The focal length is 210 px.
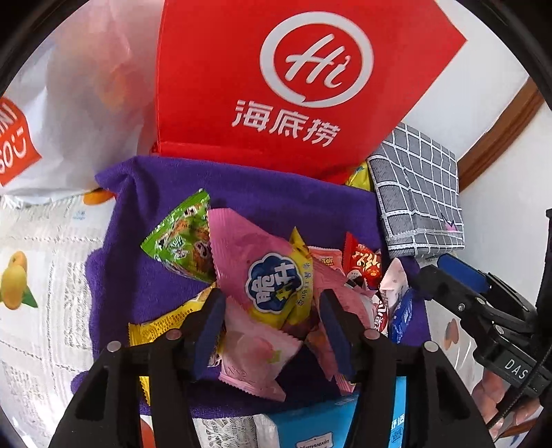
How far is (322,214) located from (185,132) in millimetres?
171

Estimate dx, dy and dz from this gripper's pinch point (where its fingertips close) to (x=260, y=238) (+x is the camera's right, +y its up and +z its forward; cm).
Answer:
(-0.7, 3.5, 0.1)

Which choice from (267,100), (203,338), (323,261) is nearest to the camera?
(203,338)

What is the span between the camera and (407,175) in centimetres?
26.8

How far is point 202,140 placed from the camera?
17.0 centimetres

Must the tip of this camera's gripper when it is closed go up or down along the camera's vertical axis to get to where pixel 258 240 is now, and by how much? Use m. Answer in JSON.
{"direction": "up", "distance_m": 0.034}

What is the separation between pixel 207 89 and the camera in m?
0.12

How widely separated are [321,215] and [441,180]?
324 mm

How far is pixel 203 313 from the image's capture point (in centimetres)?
9.1

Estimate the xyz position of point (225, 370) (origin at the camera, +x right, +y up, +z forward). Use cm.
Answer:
(-3.0, -8.4, 11.5)

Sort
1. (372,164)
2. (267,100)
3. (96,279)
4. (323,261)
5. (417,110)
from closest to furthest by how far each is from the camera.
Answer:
(96,279), (267,100), (323,261), (372,164), (417,110)

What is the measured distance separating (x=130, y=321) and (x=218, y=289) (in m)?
0.09

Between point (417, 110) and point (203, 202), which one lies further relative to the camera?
point (417, 110)

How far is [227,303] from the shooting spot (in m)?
0.12

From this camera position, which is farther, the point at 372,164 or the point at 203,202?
the point at 372,164

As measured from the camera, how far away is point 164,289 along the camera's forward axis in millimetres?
154

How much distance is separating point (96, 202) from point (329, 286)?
234 mm

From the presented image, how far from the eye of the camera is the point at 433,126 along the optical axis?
300 mm

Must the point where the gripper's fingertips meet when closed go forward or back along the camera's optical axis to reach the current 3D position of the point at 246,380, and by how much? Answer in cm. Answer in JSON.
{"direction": "back", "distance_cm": 2.0}

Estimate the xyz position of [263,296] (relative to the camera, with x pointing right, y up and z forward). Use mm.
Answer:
(-5, -35, 126)

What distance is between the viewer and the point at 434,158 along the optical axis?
0.31 metres

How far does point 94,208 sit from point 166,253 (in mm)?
116

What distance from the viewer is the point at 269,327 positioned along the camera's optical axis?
11.6 centimetres

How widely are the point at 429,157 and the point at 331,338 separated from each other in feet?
1.34

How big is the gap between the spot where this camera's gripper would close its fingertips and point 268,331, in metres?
0.03

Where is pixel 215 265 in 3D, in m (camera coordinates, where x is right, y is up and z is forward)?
(-0.035, -0.016, 0.128)
